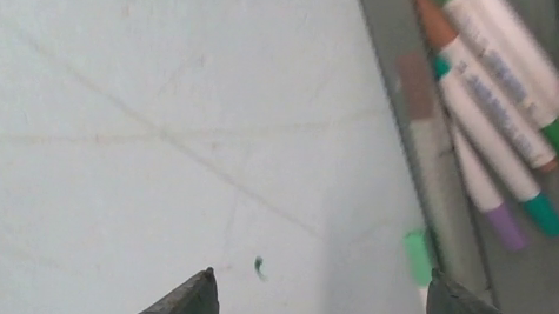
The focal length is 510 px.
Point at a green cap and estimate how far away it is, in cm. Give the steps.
Pixel: (417, 242)
Edge pixels: (414, 231), (424, 286)
Span in the image = sqrt((424 - 414)**2 + (286 - 231)**2) = 56 px
True span ~ 3.2 cm
Depth = focal length * true span / span in the image = 510 * 3.2 / 56 = 29.1 cm
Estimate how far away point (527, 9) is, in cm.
24.6
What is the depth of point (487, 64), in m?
0.257
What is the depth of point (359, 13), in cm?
24.9
